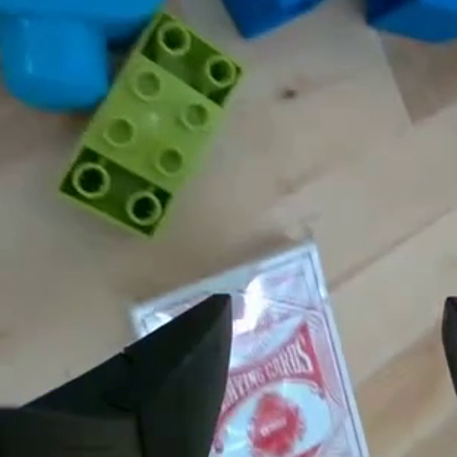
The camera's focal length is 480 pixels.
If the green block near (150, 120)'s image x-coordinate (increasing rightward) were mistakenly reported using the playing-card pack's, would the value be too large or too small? too large
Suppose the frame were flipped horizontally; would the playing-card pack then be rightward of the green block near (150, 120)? no
